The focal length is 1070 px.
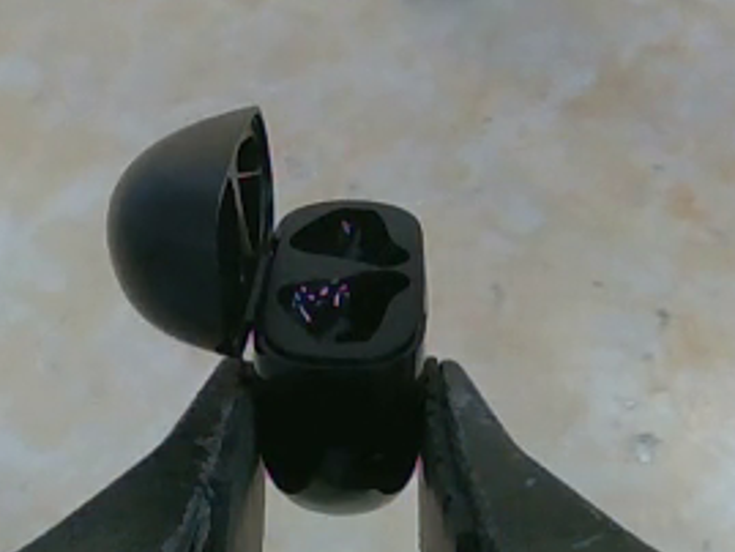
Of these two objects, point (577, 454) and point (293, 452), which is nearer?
point (293, 452)

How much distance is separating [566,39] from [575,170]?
0.170 feet

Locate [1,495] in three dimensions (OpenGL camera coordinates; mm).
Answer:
(-114, -68, -331)

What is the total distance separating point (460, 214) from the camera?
0.362m

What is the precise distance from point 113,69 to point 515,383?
7.08 inches

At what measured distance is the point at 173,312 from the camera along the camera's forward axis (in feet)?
0.408

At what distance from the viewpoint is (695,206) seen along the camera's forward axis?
36.2 centimetres

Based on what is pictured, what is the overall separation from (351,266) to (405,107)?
256mm

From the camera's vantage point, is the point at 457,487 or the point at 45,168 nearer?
the point at 457,487

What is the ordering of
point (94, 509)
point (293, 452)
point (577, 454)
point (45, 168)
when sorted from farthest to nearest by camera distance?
point (45, 168)
point (577, 454)
point (293, 452)
point (94, 509)

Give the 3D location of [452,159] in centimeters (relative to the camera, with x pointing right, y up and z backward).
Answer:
(2.9, 4.0, -36.8)

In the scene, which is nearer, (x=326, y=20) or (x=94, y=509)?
(x=94, y=509)

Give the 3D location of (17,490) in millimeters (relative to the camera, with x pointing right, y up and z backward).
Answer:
(-109, -67, -332)

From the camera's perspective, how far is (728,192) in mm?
364

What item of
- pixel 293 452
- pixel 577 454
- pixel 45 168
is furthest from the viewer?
pixel 45 168

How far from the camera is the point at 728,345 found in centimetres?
34.7

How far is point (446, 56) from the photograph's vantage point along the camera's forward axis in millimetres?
381

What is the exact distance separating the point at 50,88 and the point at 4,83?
17 millimetres

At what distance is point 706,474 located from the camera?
1.094 ft

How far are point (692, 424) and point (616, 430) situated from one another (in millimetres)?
24

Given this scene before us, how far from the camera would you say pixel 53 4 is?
15.32 inches

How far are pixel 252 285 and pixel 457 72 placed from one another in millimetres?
267

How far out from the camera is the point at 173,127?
0.373 meters
